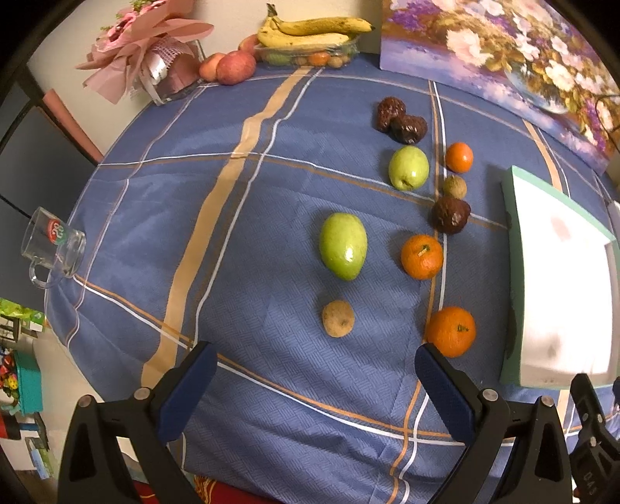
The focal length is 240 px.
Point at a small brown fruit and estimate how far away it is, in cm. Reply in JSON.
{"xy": [337, 318], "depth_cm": 16.6}
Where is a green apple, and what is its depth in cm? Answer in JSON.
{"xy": [408, 168], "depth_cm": 18.5}
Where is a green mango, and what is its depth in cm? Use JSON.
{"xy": [343, 245], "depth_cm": 16.6}
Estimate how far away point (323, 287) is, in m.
0.191
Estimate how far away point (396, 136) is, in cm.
22.5
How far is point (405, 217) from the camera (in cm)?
20.3
